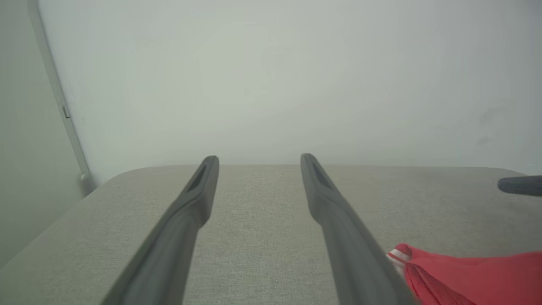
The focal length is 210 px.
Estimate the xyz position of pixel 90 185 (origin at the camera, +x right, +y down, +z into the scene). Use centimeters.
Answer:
(-65.5, 15.4, 73.3)

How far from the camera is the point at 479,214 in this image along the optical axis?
13.65 inches

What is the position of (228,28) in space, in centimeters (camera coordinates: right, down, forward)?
(-11.7, -32.3, 57.9)

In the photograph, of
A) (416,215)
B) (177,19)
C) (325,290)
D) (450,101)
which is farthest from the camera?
(450,101)

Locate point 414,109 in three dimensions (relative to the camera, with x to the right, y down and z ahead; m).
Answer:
(0.479, -0.116, 0.686)

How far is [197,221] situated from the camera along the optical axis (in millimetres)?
78

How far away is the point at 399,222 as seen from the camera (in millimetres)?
328

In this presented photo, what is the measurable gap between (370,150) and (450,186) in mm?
307

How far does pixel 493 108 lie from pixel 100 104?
52.32 inches

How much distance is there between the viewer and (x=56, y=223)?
0.335m

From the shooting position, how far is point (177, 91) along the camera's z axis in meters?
0.637

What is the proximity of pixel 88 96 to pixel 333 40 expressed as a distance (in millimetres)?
767

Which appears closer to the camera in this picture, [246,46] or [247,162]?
[246,46]

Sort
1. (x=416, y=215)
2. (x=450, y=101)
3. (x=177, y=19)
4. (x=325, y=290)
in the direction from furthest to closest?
(x=450, y=101) → (x=177, y=19) → (x=416, y=215) → (x=325, y=290)

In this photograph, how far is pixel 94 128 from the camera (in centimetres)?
67.4

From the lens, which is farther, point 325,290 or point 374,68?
point 374,68

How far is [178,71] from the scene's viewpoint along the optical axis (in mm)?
615

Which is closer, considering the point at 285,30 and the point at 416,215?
the point at 416,215

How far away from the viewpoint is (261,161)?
726mm

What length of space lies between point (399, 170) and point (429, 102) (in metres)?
0.344

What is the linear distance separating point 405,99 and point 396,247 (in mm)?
562

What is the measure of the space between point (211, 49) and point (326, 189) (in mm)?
623

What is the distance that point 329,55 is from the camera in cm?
61.4
